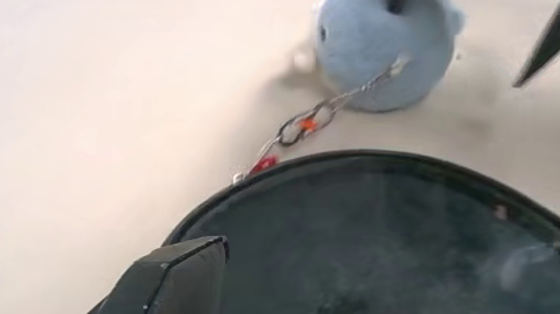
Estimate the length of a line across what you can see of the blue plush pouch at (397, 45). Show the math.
Real size ≈ 7.7 cm
Edges: (315, 39), (454, 50)
Apparent size = √((454 - 315)² + (50 - 39)²) = 139 px
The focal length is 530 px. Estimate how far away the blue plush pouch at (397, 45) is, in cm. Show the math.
Depth = focal length × real size / apparent size = 530 × 7.7 / 139 = 29.4 cm
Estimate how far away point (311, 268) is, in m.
0.21
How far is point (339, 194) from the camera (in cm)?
22.9
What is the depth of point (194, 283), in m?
0.09
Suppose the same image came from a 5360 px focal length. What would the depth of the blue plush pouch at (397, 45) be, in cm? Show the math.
Depth = focal length × real size / apparent size = 5360 × 7.7 / 139 = 296.9 cm
